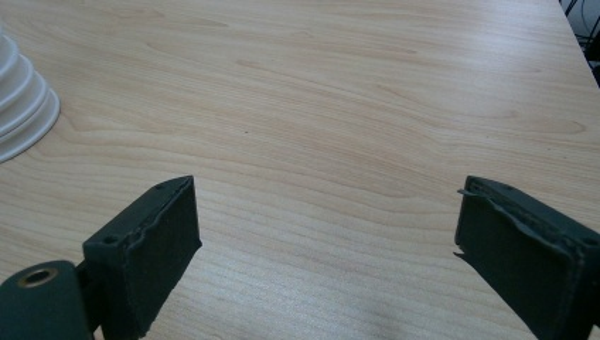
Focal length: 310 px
> Determine the distance from point 350,71 to the light wooden table seen at 340,106. I need it in m. Answer in a sentence.
The vector from point 350,71 to the light wooden table seen at 340,106 has a length of 0.04 m.
> Say whether the light wooden table seen at 340,106 sits closer to the lens than point 334,284 does.
no
> What's the depth to point 87,136, in m? Answer in a sentence.
Looking through the camera, point 87,136 is about 0.20 m away.
